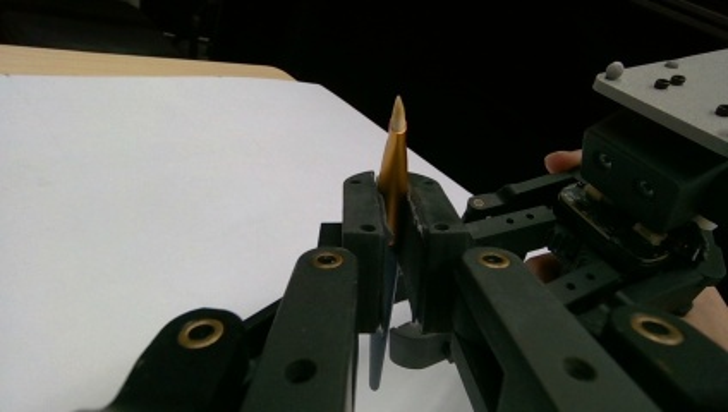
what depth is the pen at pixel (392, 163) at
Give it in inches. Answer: 3.9
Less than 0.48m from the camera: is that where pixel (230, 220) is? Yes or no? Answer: Yes.
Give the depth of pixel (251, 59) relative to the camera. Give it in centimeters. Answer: 143.1
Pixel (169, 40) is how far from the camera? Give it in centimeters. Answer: 104.8
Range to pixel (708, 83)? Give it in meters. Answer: 0.143
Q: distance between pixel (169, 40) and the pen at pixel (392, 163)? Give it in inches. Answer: 46.9
